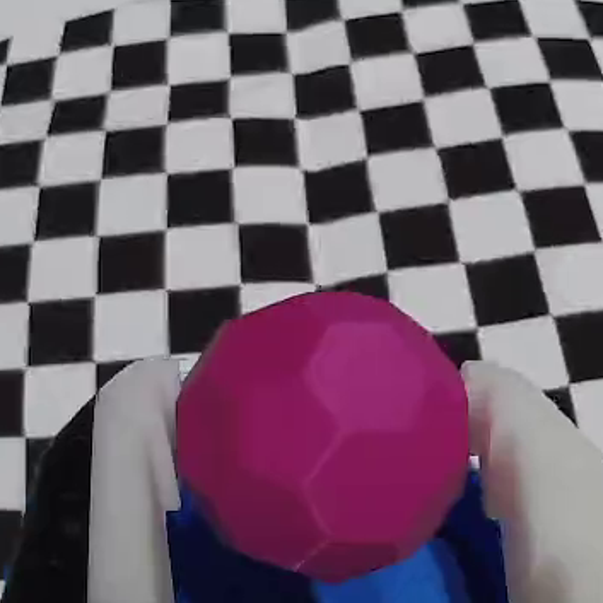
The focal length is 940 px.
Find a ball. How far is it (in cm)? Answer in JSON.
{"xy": [320, 412], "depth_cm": 10.2}
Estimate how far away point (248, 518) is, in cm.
10.3
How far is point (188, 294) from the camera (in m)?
0.249
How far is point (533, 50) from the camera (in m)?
0.298
